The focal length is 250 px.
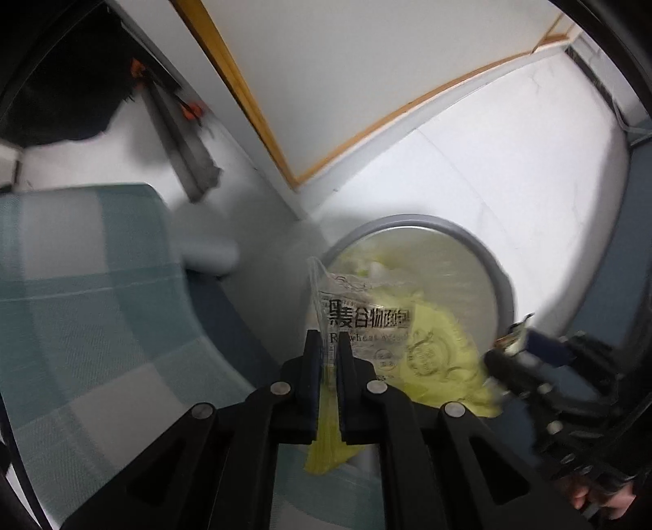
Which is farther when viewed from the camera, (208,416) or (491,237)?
(491,237)

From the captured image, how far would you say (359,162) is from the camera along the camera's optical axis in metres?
0.39

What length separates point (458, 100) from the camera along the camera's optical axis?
38.7 cm

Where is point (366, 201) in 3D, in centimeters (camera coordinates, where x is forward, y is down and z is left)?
(41.8, -13.3, -7.1)

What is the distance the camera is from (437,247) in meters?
0.25

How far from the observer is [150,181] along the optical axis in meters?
0.45

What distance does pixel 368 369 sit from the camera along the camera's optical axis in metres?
0.09

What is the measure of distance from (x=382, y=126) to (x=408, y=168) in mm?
110

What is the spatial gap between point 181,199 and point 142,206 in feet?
1.04

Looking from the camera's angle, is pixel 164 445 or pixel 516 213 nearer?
pixel 164 445

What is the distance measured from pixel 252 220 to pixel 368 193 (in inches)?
8.44

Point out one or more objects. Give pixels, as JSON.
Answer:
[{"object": "clear wrapper", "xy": [358, 314]}]

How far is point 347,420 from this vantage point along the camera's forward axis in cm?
6.8

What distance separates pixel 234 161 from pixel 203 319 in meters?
0.36

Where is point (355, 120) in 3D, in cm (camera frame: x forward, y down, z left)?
(27.2, -20.0, -3.8)

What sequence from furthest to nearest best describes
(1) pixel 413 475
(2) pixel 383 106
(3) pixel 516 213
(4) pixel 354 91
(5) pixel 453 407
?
1. (3) pixel 516 213
2. (2) pixel 383 106
3. (4) pixel 354 91
4. (5) pixel 453 407
5. (1) pixel 413 475

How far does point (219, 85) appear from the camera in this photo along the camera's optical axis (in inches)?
4.70

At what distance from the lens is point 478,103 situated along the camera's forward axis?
1.273ft
